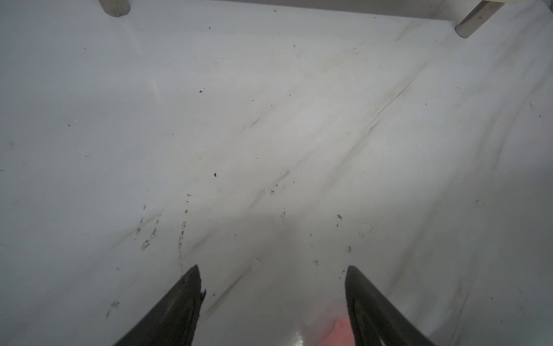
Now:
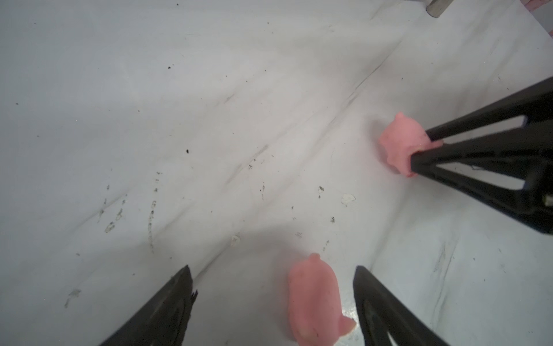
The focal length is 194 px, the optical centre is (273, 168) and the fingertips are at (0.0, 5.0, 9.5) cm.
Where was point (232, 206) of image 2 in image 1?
[254, 231]
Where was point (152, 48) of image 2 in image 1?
[185, 72]
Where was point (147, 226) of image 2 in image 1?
[178, 246]
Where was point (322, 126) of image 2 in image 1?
[343, 152]
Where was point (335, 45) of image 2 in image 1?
[359, 68]
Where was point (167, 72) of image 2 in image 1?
[198, 96]
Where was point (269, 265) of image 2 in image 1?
[287, 291]
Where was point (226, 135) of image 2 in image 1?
[251, 160]
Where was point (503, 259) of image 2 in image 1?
[522, 300]
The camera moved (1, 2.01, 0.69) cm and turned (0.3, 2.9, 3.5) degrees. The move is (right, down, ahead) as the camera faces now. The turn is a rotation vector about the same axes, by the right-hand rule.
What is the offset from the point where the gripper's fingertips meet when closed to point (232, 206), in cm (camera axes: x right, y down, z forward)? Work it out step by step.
Same point in image 1: (254, 231)
Lens distortion: small, but non-square pixels can throw off triangulation
Depth ≈ 13.6 cm
Right of the camera ≈ -2.9 cm
Down from the camera ≈ 2.5 cm
From the fingertips = (right, down, depth) - fingertips = (-2.9, 2.5, 13.6) - (0.0, 5.0, 9.5) = (-2.9, -2.5, 4.1) cm
Would the fingertips close on that exact spot? no
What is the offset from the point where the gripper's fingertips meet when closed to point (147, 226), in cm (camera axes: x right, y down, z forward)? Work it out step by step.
Same point in image 1: (178, 246)
Lens distortion: small
Corrected for the turn = (178, 246) rotated by (-0.3, -2.9, -3.5) degrees = (170, 255)
Disparity in y = 255 - 226 = 29 px
Pixels from centre = 255 - 168 = 87 px
Depth = (focal length · move down - pixels from centre · move ahead) / disparity = (194 · 2.01 - 87 · 0.69) / 29 = (389.94 - 60.03) / 29 = 329.91 / 29 = 11.4 cm
Right of the camera ≈ -7.4 cm
Down from the camera ≈ 3.2 cm
From the fingertips = (right, down, depth) - fingertips = (-7.4, 3.2, 11.4) - (0.0, 5.0, 9.5) = (-7.4, -1.8, 1.9) cm
Would the fingertips close on that exact spot? no
